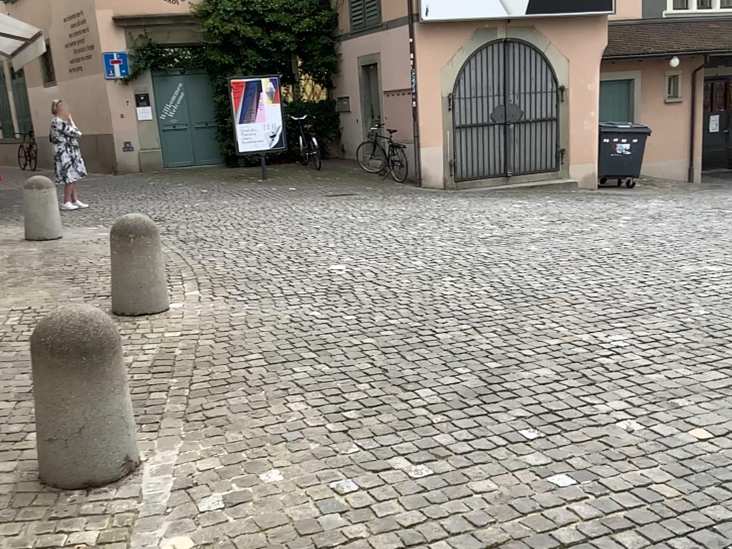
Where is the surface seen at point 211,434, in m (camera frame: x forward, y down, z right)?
(3.77, 0.72, -0.69)

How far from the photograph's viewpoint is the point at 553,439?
367 centimetres

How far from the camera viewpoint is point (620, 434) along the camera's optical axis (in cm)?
370

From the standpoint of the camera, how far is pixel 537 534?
9.31 ft

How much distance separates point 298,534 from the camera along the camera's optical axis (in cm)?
286

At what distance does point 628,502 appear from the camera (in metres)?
3.06

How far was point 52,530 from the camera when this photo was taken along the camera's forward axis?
9.68 ft

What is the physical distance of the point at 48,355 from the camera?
3.29m

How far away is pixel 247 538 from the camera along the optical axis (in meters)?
2.84

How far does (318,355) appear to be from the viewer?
191 inches

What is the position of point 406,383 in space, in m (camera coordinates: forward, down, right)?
(4.40, 0.57, 0.21)

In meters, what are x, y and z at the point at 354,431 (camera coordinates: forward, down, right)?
(3.77, 0.70, -0.05)

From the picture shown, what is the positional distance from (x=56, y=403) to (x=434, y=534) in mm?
1554
